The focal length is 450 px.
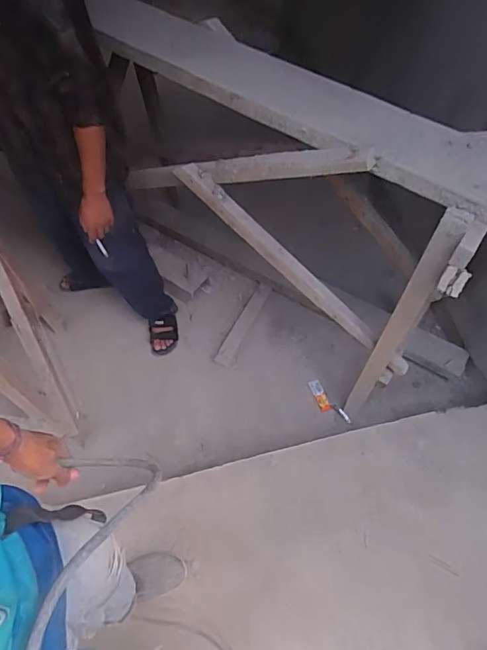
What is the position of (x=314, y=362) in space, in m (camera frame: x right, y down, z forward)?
(0.296, 0.155, 1.887)

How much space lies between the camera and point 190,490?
4.475 ft

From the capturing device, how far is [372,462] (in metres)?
1.419

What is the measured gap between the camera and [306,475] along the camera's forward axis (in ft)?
4.615

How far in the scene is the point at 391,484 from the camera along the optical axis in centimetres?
139.7

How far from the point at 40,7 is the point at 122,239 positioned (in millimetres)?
672

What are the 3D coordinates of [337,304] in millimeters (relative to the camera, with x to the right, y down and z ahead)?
(298, -64, 1433)

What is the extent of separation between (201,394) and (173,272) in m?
0.575

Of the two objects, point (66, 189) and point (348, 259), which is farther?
point (348, 259)

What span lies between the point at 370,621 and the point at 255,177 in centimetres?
124.8

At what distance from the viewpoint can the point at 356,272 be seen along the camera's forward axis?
1827 millimetres

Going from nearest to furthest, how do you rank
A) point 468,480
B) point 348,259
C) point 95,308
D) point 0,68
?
1. point 0,68
2. point 468,480
3. point 348,259
4. point 95,308

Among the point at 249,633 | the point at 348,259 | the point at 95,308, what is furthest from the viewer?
the point at 95,308

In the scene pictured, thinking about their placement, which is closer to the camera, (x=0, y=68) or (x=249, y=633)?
(x=0, y=68)

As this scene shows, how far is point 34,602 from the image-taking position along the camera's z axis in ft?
1.360

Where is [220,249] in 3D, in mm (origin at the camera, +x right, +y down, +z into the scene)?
(-107, -351, 2119)

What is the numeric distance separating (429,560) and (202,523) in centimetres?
65.9

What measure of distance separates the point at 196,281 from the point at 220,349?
1.120ft

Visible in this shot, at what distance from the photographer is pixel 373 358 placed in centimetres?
143.5

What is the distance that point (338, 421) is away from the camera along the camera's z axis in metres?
1.766

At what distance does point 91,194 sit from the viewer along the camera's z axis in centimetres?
120.0

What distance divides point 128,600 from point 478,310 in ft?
5.211
